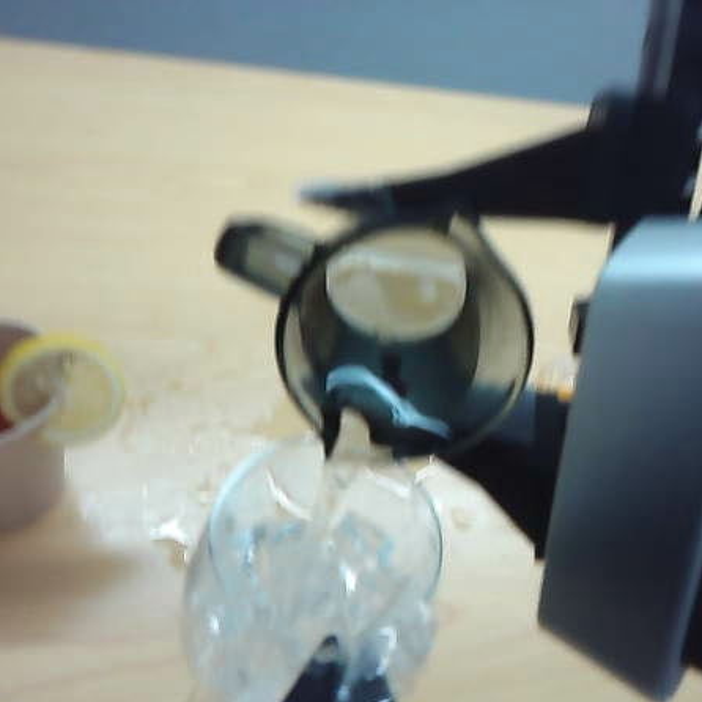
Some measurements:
What's the approach-axis offset to the tan paper cup at <0, 476> from the fingertips, in cm? A rough figure will do. Return JSON.
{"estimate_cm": 20}

Measure the gap from the fingertips to the lemon slice at <63, 369>. Measure in cm. A rough figure will do. Return JSON.
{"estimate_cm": 27}

Looking at the image, is the tan paper cup at <0, 476> situated on the gripper's left or right? Return JSON.
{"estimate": "left"}

